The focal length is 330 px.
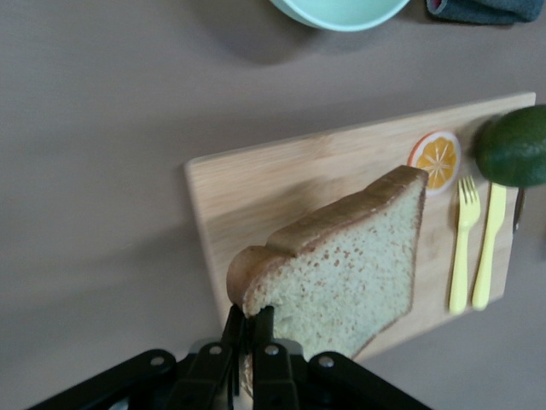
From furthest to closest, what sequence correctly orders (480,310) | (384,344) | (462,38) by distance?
1. (480,310)
2. (384,344)
3. (462,38)

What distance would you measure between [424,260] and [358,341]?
0.152m

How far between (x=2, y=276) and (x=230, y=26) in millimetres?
222

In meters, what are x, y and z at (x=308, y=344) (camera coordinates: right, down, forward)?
(0.019, 0.080, 0.190)

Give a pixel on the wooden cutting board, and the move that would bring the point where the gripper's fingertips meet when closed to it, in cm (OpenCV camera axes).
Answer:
[256,196], offset (-0.3, -6.7, 8.1)

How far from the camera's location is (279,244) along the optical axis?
175mm

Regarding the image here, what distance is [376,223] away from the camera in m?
0.195

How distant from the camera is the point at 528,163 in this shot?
25.8 cm

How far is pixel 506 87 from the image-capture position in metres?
0.311

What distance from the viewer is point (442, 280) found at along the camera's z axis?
349mm

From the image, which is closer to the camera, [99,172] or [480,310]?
[99,172]

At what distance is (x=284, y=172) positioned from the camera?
0.809 ft

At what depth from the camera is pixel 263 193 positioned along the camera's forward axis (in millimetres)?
246

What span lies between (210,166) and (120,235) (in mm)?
80

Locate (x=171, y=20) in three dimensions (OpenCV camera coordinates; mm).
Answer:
(-64, -116, 204)

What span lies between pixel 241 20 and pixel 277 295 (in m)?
0.177

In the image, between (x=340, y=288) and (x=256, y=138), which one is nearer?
(x=340, y=288)

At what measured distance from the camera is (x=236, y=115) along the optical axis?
9.24 inches
